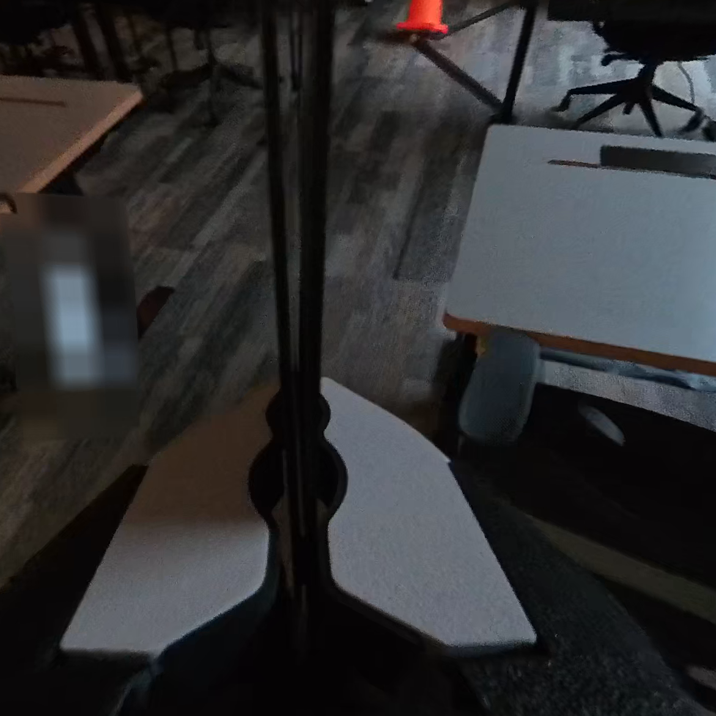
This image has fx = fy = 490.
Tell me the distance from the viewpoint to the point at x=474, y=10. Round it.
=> 443 cm
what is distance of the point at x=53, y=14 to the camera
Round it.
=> 305 cm
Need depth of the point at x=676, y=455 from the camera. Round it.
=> 99 cm
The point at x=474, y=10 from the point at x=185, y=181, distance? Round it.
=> 309 cm
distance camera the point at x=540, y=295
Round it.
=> 99 cm
